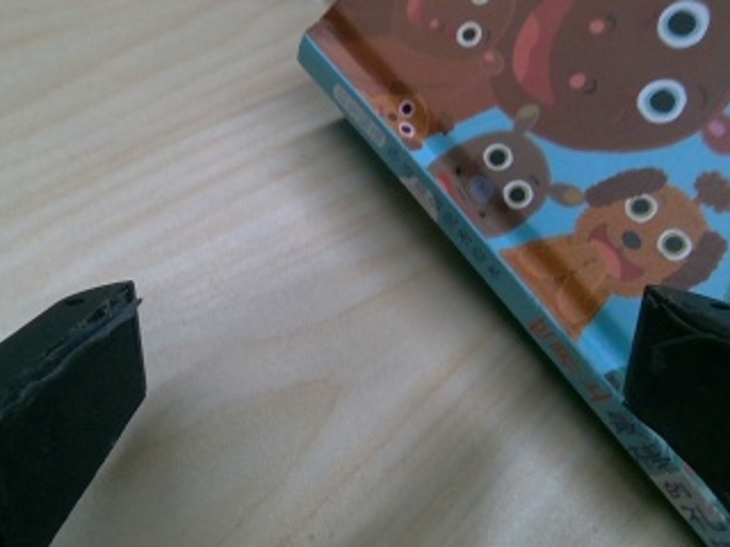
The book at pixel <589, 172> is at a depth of 10.0 centimeters.
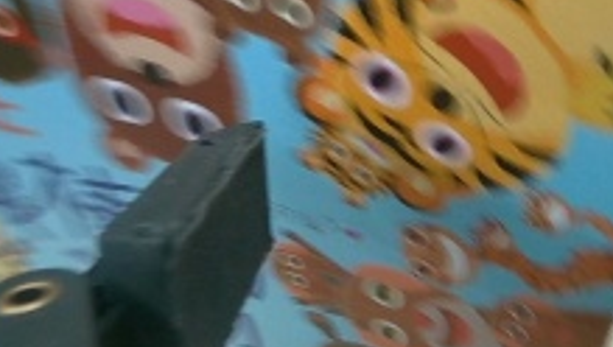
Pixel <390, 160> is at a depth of 11.6 centimeters.
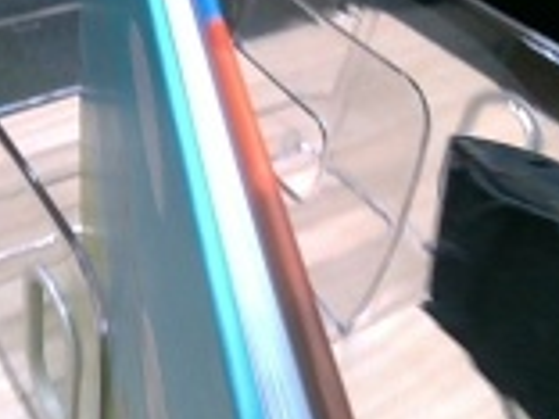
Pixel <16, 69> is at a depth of 31.8 centimeters.
